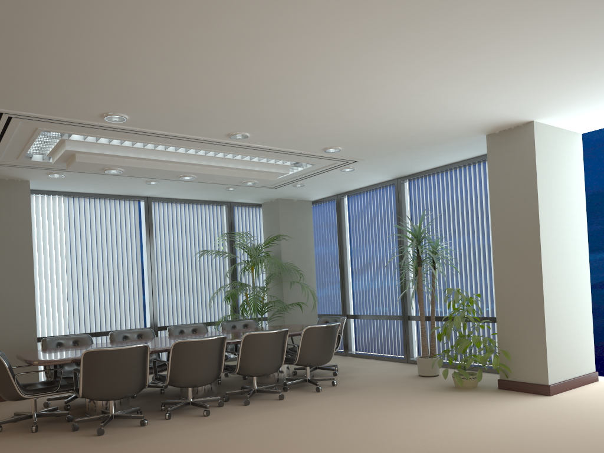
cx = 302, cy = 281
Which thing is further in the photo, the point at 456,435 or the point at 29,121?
the point at 29,121

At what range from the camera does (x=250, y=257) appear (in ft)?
30.3

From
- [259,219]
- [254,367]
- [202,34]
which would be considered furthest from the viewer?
[259,219]

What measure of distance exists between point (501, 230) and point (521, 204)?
38 centimetres

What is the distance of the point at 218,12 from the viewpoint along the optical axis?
3184 mm

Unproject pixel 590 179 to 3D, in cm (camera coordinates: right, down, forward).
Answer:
(1570, -557, 2834)

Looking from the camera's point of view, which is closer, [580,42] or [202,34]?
[202,34]

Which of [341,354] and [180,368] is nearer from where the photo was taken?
[180,368]

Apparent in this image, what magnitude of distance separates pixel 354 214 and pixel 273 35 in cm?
624

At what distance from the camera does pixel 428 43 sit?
12.3ft

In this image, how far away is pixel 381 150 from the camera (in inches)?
263

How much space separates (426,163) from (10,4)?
19.0 feet

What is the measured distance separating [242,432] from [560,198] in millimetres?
4421

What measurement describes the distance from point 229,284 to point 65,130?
4.28m

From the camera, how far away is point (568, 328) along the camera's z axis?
19.7 feet

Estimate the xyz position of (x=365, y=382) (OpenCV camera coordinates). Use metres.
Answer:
(0.87, 1.37, 7.05)

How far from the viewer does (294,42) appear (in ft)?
11.9

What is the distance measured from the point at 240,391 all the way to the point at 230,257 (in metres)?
4.07

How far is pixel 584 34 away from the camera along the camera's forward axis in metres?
3.73

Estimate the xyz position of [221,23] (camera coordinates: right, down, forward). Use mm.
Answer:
(-513, -1646, 3312)

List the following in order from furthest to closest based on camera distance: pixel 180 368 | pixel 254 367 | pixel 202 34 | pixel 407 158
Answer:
pixel 407 158 → pixel 254 367 → pixel 180 368 → pixel 202 34

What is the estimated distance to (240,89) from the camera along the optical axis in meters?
4.42

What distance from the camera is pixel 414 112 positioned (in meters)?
5.25
